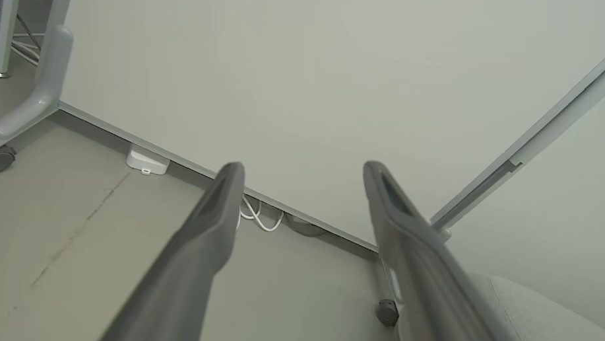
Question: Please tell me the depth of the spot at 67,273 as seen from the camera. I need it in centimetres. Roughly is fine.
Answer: 56

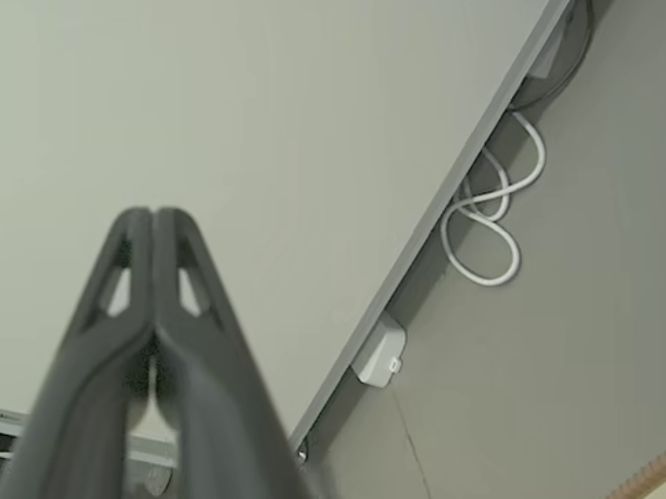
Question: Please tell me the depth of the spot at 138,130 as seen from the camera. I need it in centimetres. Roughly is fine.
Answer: 71

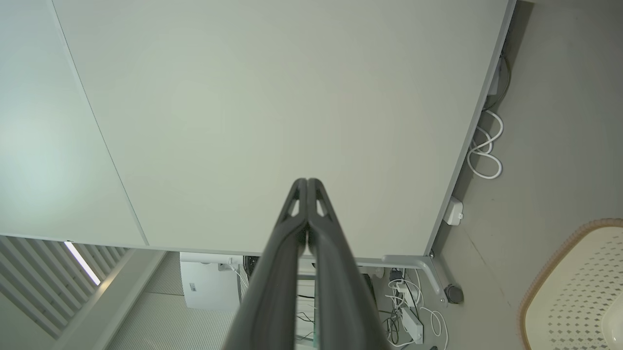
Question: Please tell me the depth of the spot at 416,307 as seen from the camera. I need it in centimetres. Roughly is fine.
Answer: 119

